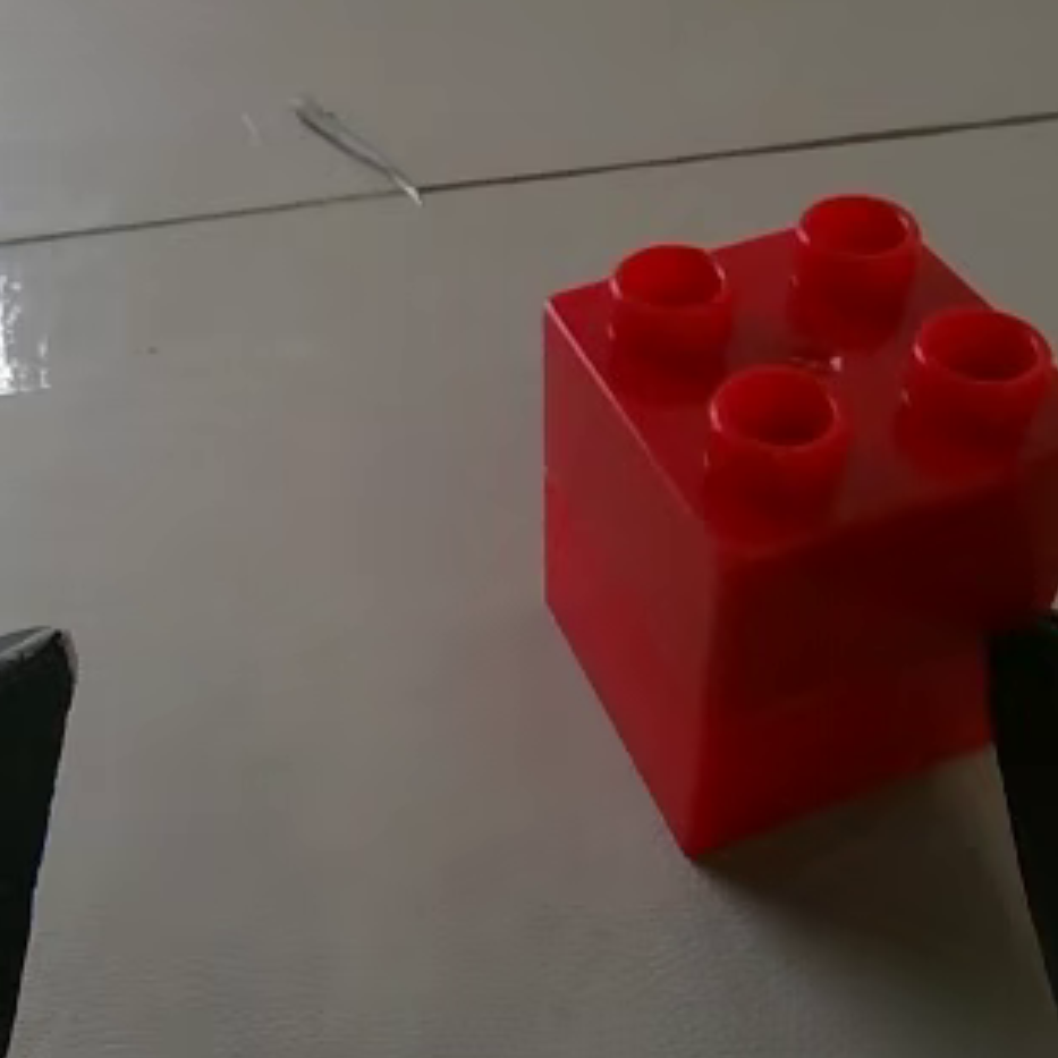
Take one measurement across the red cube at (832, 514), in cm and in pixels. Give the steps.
Actual size ~ 4.7 cm
Endpoints: (732, 249), (927, 765)
Size in the image = sqrt((927 - 732)**2 + (765 - 249)**2) = 552 px
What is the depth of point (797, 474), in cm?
8.4
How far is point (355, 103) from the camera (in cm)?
19.9
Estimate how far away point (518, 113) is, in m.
0.19
